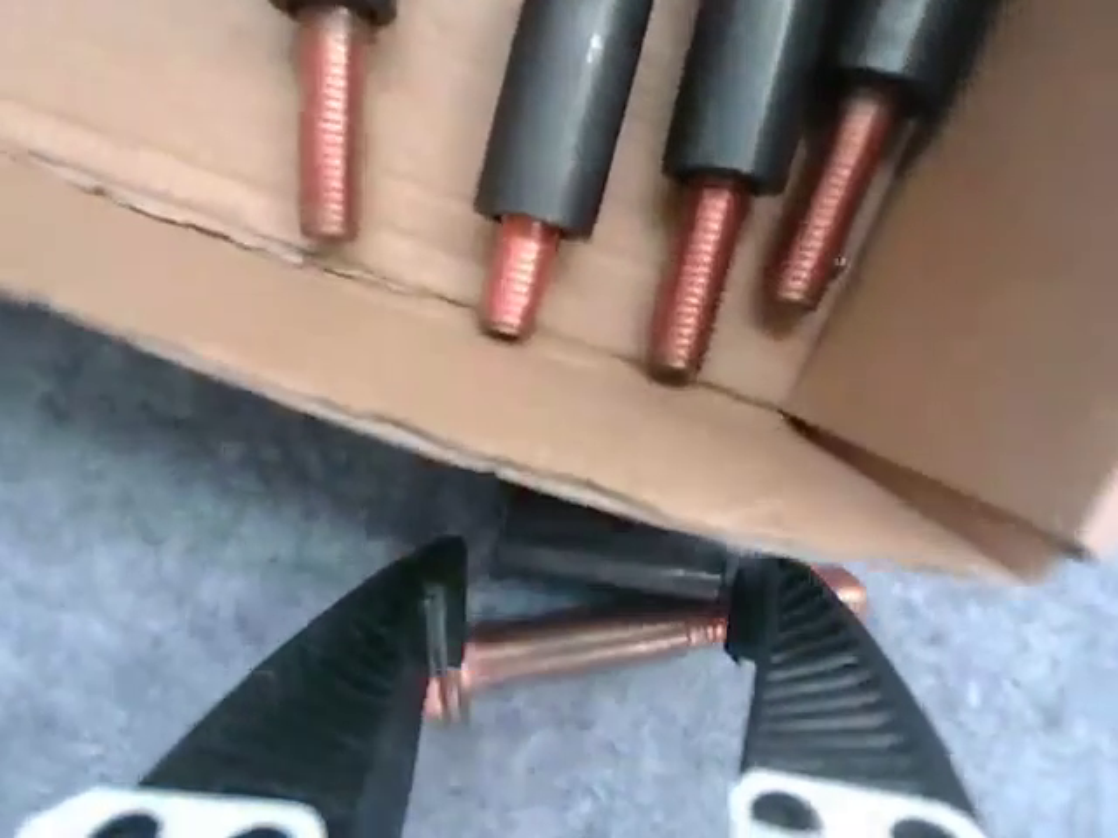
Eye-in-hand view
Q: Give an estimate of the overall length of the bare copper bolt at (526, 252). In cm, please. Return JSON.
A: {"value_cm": 1.8}
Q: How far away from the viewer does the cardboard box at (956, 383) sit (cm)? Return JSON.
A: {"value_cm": 8.9}
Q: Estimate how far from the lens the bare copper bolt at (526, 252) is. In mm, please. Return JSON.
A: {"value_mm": 109}
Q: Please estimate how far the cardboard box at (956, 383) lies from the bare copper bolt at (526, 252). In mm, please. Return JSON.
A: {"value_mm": 55}
